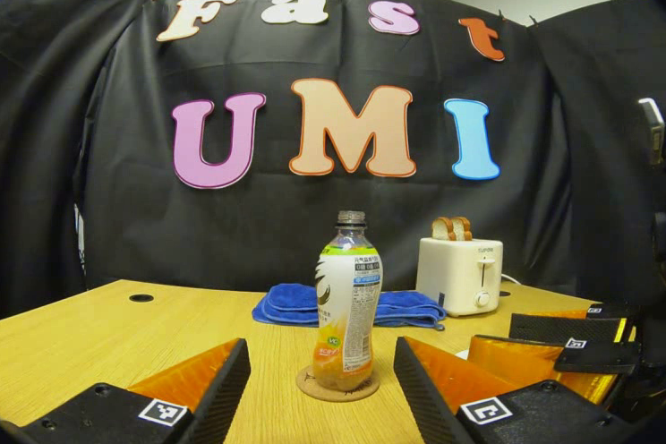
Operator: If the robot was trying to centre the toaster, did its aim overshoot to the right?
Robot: no
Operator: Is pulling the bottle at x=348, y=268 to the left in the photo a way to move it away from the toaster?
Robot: yes
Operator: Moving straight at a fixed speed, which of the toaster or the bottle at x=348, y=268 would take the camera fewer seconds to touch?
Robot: the bottle
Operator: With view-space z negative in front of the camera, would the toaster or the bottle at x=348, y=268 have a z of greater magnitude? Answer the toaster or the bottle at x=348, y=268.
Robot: the toaster
